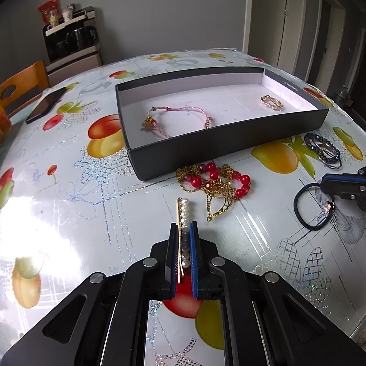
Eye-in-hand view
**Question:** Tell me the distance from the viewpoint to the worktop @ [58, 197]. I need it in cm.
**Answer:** Around 15.1cm.

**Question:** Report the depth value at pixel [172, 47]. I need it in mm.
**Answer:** Around 1103mm.

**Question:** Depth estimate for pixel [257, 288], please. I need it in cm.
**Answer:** Around 6.3cm.

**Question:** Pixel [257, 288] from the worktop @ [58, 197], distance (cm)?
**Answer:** Around 19.3cm.

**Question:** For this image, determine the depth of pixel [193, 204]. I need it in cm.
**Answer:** Around 14.3cm.

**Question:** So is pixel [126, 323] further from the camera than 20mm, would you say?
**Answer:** Yep.

